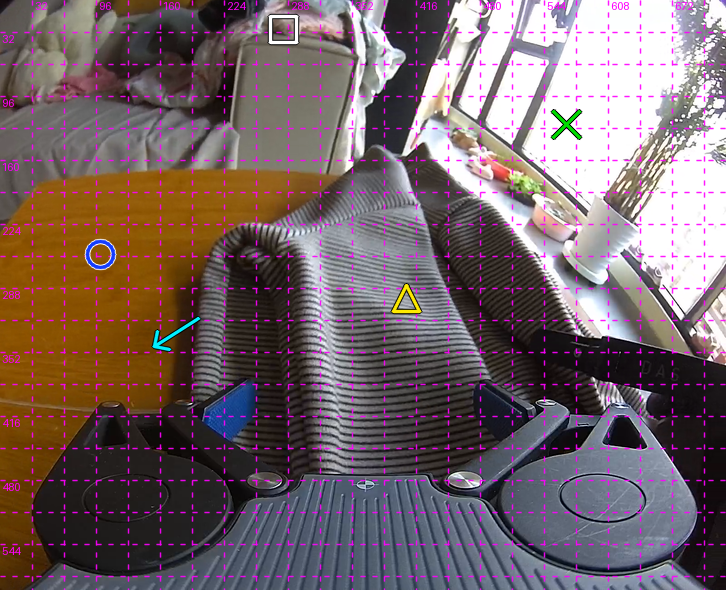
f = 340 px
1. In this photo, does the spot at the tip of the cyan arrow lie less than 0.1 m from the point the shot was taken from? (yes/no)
No
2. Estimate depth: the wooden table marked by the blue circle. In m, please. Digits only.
0.199
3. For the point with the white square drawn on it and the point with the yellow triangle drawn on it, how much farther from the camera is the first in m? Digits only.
0.314
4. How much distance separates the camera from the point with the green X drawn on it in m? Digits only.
2.011
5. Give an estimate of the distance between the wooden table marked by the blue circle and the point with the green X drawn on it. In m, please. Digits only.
2.844
